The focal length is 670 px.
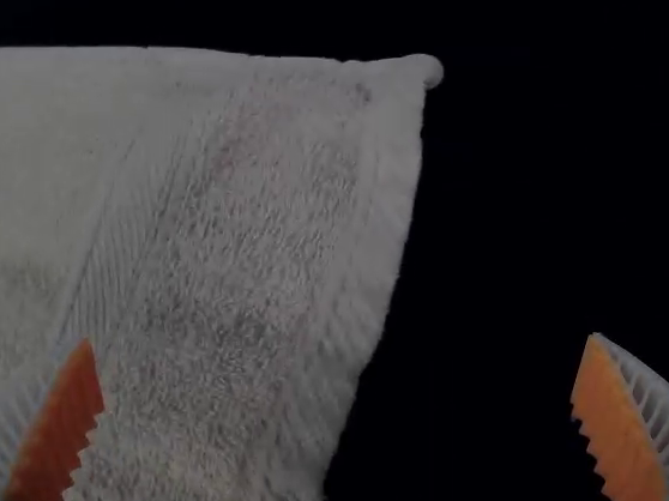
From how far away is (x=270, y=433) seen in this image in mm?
148

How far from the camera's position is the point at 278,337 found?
0.514ft

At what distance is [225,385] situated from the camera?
6.09 inches

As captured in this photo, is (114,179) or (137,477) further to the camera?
(114,179)

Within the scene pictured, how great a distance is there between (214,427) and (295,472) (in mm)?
23

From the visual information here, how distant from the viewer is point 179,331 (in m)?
0.16

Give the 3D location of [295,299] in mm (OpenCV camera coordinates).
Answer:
(-9, 12, 160)

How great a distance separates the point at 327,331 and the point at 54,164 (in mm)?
111

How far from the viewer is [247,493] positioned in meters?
0.14

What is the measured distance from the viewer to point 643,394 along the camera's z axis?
10.2 centimetres

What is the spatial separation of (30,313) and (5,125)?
0.265 feet

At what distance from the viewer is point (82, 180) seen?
0.633ft

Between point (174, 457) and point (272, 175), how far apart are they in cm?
7.8

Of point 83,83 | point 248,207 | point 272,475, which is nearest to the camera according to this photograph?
point 272,475

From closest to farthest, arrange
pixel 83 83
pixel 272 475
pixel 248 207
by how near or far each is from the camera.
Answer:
pixel 272 475
pixel 248 207
pixel 83 83

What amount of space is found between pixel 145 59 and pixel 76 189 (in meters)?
0.05

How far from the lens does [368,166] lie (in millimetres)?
170

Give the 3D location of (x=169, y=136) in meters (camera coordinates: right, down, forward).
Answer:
(-0.049, -0.034, 0.191)

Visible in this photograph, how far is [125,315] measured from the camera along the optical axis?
17.0 cm

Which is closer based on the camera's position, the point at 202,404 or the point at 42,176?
the point at 202,404

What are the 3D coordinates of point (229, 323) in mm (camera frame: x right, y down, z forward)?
(-26, 18, 161)

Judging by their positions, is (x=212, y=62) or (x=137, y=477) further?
(x=212, y=62)

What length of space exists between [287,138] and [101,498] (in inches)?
4.32
